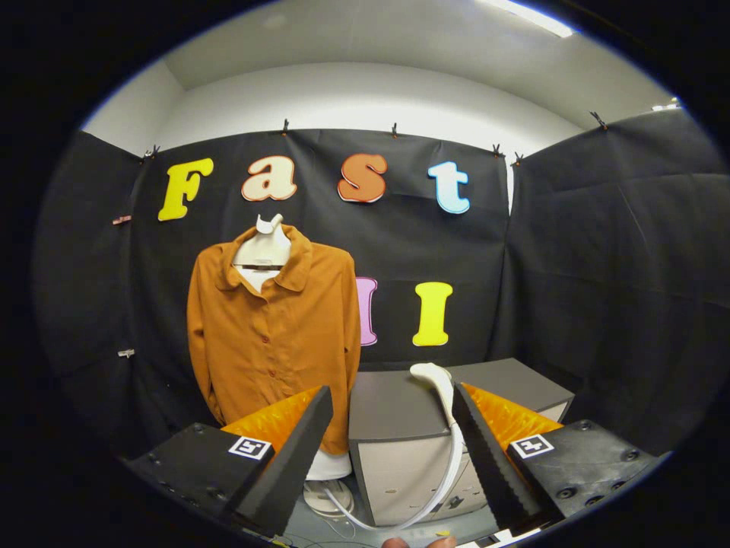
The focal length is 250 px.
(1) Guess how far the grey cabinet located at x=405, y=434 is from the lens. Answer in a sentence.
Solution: The grey cabinet located at x=405, y=434 lies at roughly 37.1 cm from the camera.
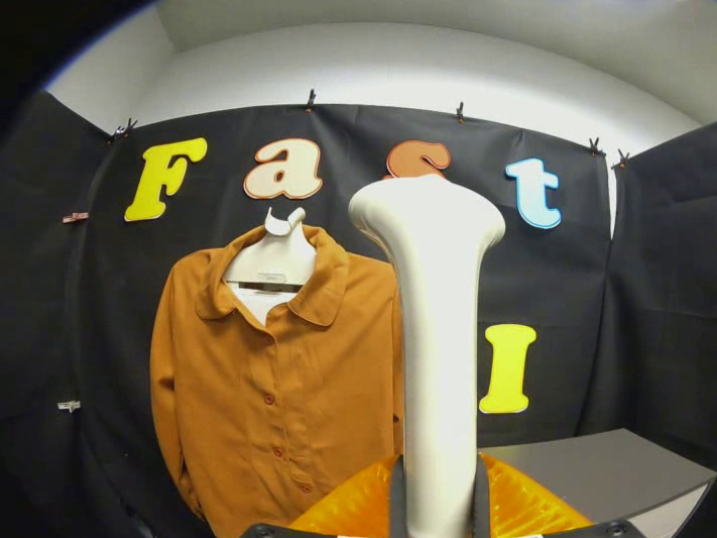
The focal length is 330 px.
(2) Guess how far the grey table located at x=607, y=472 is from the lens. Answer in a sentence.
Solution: The grey table located at x=607, y=472 lies at roughly 32.6 cm from the camera.
